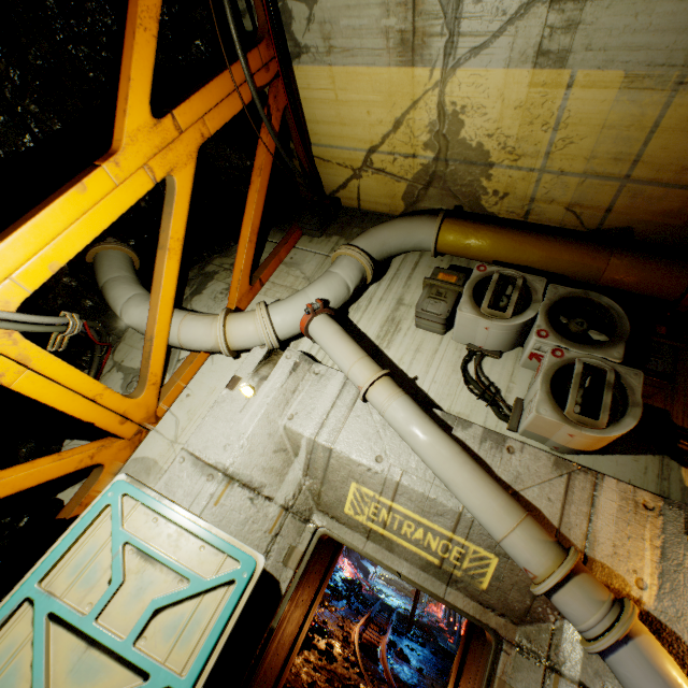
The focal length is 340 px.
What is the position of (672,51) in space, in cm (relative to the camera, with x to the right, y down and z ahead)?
(285, -254, 299)

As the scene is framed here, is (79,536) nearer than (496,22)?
Yes

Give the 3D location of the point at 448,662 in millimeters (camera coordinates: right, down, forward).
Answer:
(4139, 12588, 13586)

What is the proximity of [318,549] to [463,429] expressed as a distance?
2.19m

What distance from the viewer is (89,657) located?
2537 mm

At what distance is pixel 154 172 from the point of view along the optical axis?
3.45 m

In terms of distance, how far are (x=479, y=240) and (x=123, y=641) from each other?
5281 mm

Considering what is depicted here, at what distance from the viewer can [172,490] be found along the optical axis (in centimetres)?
355

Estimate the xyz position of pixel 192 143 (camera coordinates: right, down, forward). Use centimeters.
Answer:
(-163, -216, 371)

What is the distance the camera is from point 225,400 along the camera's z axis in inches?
158

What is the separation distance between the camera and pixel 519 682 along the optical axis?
9.32 ft

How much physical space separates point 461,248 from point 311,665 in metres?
7.94

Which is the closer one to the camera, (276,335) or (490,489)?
(490,489)

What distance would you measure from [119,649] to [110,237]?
481cm

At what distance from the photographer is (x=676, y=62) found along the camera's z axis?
9.94 ft

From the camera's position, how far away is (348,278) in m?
4.50

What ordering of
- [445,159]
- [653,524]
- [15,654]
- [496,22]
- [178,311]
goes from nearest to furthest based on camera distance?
[15,654] < [653,524] < [496,22] < [178,311] < [445,159]

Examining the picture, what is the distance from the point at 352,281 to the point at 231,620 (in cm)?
370

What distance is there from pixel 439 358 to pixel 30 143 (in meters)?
5.26

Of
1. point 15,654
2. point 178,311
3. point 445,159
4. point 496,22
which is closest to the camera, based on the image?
point 15,654

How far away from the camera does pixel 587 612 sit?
2365mm

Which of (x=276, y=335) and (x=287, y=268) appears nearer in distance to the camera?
(x=276, y=335)

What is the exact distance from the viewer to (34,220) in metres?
2.74
